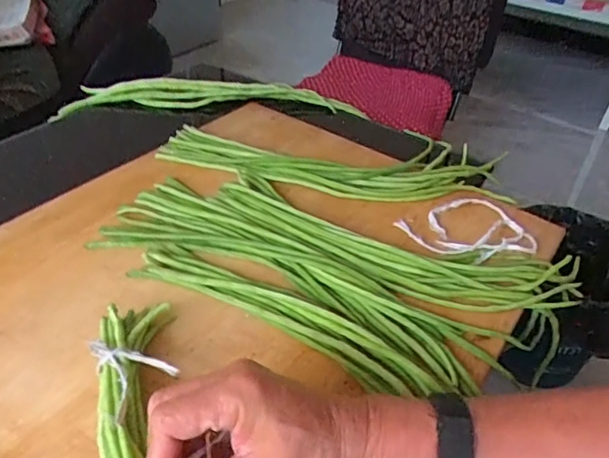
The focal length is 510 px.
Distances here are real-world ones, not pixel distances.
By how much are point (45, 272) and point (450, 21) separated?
124.1cm

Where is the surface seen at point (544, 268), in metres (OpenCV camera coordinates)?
(0.256, 0.042, 0.546)

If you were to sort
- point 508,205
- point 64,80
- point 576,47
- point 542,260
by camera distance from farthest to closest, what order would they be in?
point 576,47
point 64,80
point 508,205
point 542,260

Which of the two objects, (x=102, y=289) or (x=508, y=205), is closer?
(x=102, y=289)

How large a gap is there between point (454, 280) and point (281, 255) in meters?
0.176

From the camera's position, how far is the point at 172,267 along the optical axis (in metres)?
0.507

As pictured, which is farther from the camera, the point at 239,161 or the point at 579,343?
the point at 579,343

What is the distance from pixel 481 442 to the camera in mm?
310

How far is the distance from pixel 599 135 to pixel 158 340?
7.029 ft

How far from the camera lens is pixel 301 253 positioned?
0.522m

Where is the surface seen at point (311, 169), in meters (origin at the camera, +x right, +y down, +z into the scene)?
(0.009, -0.075, 0.640)

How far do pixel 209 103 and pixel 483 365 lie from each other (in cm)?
60.3

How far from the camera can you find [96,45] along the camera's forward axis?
1260 millimetres

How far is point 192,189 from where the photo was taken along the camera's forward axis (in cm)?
61.4

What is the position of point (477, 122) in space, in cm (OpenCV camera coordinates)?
(65.5, -40.3, 194.2)

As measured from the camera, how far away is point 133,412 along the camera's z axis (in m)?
0.370

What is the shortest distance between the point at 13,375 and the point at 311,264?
277 millimetres

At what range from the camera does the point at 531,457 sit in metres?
0.306

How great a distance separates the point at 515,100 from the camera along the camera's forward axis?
89.13 inches

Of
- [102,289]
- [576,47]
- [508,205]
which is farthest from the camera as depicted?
[576,47]

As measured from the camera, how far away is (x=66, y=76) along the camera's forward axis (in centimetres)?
119.9

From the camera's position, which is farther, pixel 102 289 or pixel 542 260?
pixel 542 260

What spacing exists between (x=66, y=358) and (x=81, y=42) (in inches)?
40.18
